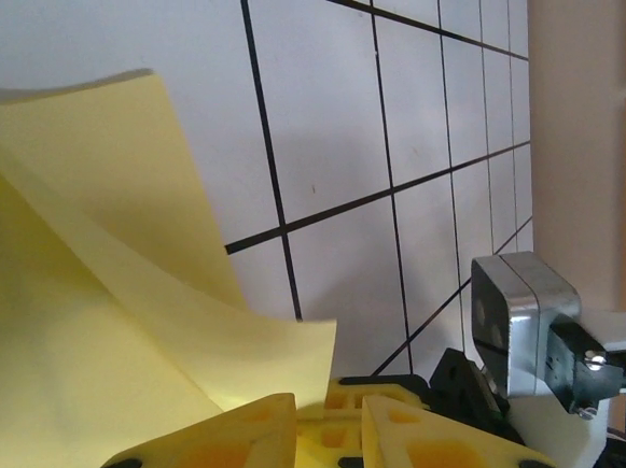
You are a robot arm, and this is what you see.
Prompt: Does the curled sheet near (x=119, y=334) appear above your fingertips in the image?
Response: yes

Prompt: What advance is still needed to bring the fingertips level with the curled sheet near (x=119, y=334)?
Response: ~3.4 cm

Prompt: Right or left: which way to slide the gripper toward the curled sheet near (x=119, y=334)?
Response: left

